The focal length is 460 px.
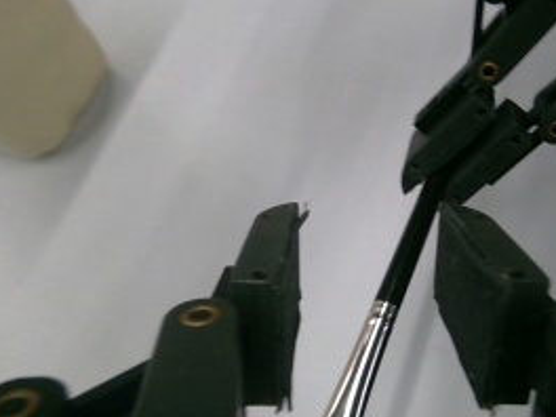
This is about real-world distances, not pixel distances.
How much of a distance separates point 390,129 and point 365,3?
90 mm

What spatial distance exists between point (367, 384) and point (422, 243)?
0.149 ft

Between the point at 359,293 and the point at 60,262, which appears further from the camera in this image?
the point at 60,262

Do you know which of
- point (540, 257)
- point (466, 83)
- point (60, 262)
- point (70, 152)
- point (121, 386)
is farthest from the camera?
point (70, 152)

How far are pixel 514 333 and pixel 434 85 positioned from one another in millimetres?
214

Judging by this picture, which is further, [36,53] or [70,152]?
[70,152]

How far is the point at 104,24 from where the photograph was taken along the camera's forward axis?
0.30 m

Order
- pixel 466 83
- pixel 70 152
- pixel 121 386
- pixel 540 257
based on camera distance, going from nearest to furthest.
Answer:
pixel 121 386 < pixel 466 83 < pixel 540 257 < pixel 70 152

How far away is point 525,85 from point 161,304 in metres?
0.23

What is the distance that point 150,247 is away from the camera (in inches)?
9.67

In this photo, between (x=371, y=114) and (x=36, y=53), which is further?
(x=371, y=114)

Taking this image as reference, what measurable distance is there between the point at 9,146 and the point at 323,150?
16.3 centimetres

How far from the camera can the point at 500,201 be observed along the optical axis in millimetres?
228

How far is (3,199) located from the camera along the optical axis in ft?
0.87

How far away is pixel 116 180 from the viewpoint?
262mm

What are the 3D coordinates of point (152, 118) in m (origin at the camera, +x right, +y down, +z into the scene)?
(-0.071, -0.051, 0.273)

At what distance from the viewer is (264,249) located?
0.283 feet

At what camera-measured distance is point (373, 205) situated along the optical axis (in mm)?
238

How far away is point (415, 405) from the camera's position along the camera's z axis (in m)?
0.20

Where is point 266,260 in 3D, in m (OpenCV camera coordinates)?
(-0.002, 0.009, 0.082)

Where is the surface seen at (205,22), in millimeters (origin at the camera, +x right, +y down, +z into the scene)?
(-44, -116, 292)

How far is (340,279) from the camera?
8.94 inches

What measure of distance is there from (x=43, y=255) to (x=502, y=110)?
0.23 m
